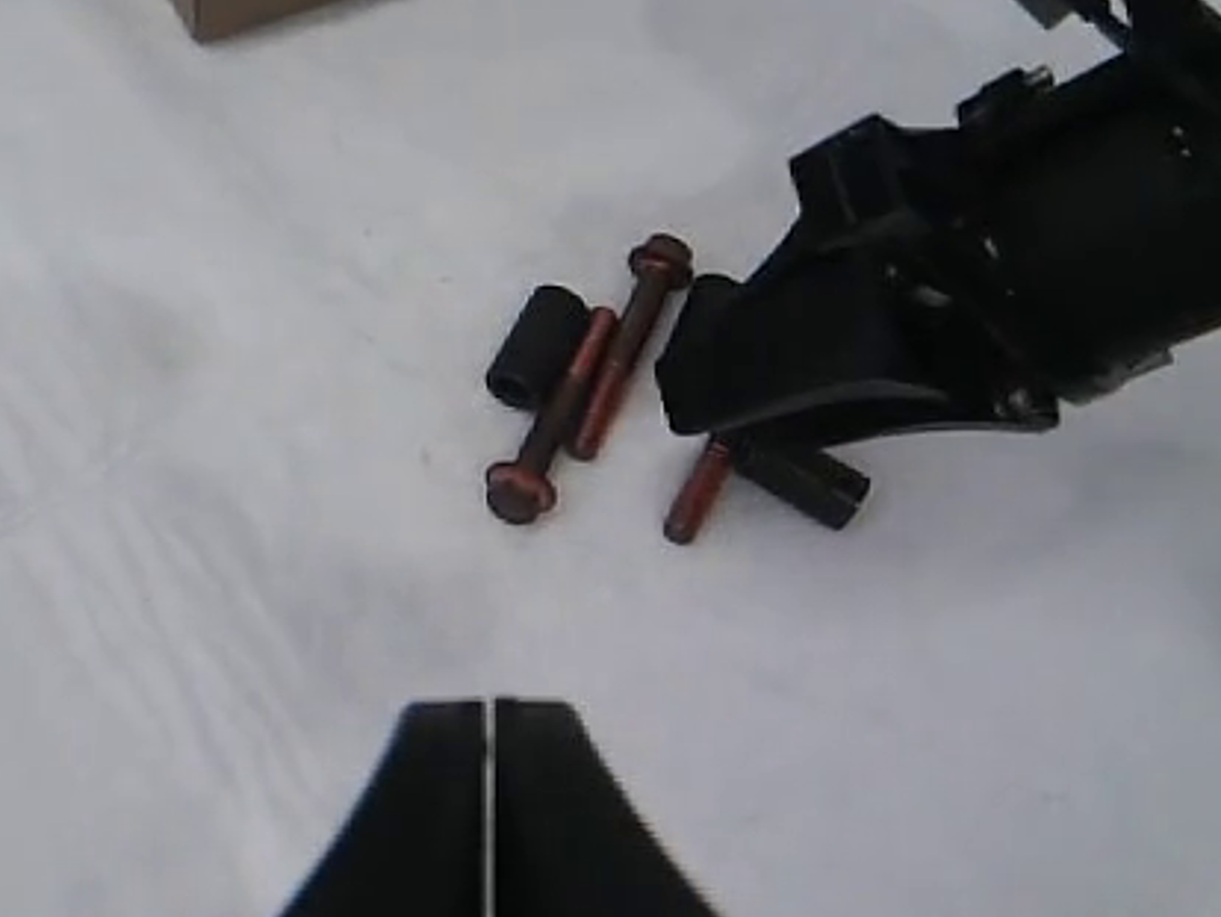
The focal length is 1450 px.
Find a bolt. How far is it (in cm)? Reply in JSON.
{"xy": [665, 263], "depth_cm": 42.8}
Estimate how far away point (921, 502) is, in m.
0.425
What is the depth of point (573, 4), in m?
0.478
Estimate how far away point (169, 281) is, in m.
0.411
